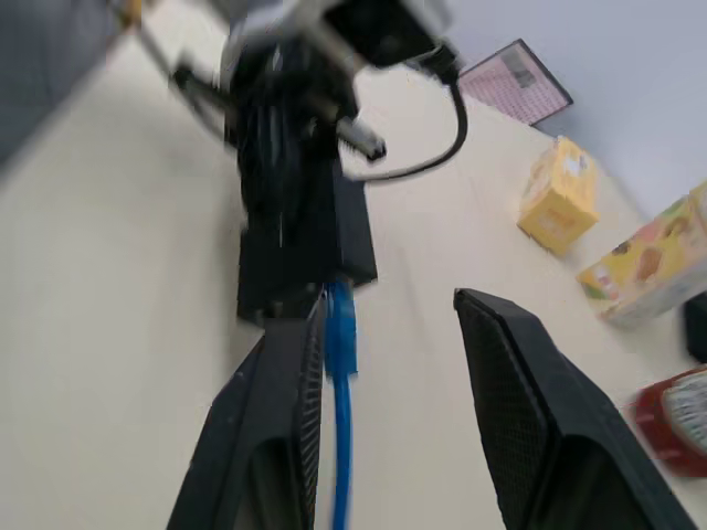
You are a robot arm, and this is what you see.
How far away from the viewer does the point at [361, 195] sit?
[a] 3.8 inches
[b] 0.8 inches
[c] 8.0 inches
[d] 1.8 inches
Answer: [c]
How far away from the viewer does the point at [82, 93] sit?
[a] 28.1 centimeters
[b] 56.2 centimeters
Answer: [a]
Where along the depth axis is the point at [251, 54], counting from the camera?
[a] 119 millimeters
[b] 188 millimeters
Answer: [b]
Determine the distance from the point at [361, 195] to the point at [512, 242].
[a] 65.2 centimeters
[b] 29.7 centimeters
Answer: [b]
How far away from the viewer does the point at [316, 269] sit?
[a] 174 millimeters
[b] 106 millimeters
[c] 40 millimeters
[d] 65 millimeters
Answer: [a]
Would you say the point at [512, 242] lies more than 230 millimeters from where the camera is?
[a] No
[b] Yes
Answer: [b]
